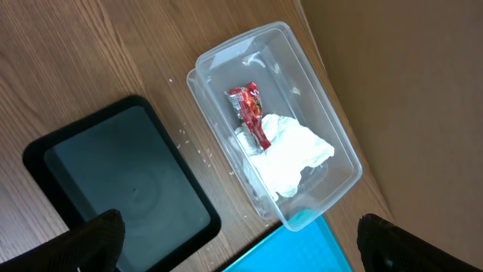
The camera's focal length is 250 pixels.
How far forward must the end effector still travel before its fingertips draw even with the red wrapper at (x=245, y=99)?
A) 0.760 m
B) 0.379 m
B)
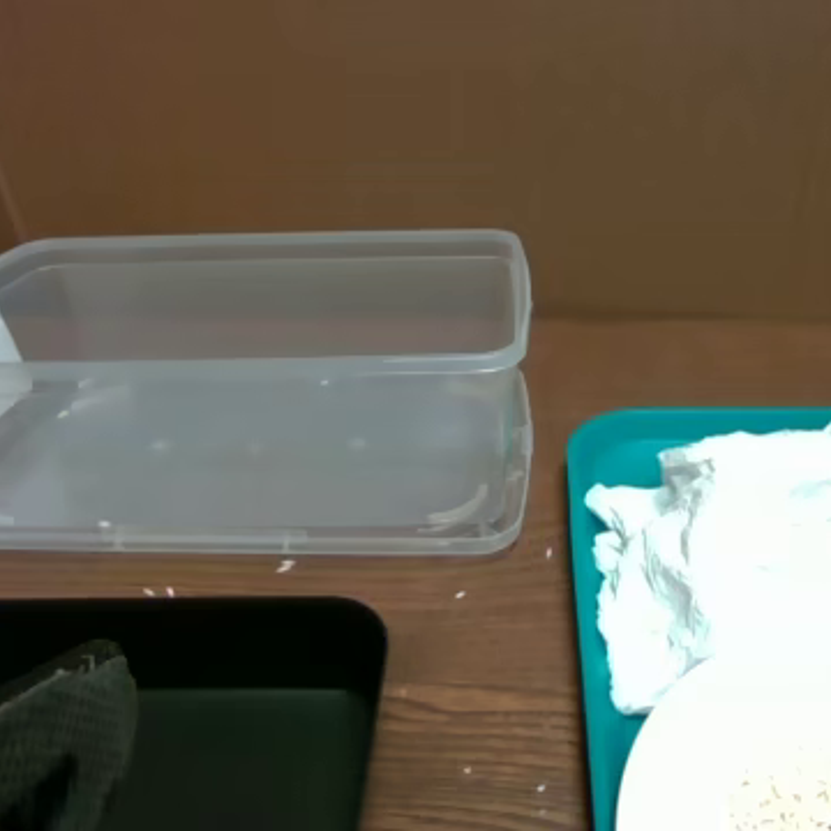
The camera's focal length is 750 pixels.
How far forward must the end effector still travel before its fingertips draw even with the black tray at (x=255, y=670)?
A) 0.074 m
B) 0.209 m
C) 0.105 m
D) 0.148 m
D)
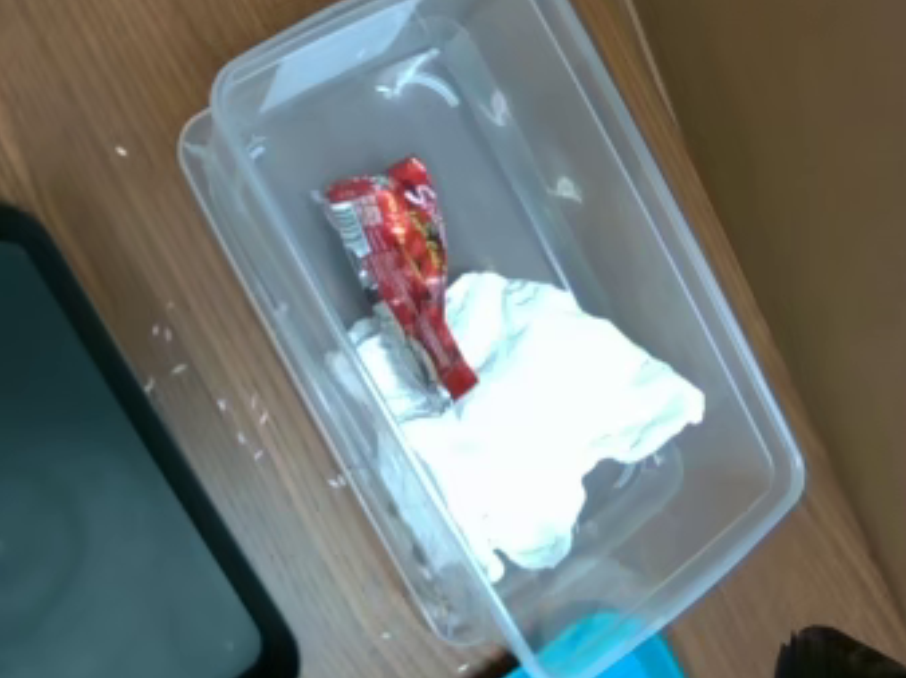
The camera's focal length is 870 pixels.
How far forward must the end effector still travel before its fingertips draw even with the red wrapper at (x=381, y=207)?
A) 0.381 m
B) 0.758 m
A)
